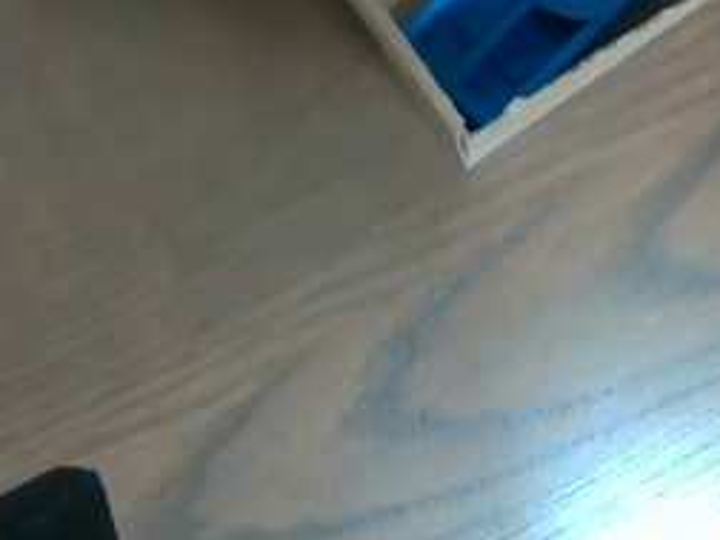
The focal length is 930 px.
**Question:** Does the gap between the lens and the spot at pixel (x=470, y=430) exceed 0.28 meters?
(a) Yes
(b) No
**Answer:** (a)

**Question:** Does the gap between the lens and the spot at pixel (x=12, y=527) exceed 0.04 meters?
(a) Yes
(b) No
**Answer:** (a)

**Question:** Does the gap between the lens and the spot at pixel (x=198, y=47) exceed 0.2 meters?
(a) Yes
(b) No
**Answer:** (a)

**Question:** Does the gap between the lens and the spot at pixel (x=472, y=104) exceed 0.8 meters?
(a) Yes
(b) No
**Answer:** (b)

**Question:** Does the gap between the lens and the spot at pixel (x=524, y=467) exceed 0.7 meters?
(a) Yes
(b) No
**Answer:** (b)

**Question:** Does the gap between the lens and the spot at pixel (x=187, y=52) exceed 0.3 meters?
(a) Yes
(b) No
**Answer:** (a)

